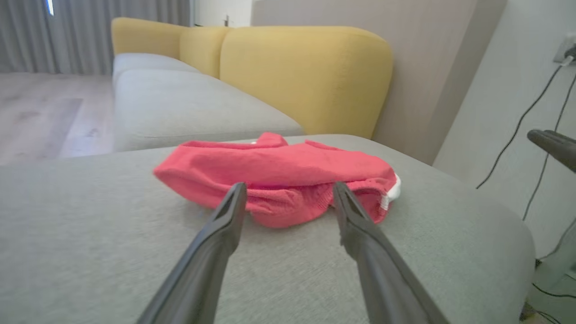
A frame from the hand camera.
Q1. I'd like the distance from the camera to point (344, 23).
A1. 102.4 cm

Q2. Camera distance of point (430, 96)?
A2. 77.9 cm

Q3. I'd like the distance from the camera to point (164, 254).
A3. 18.6 cm

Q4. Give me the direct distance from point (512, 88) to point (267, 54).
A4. 99.0 cm

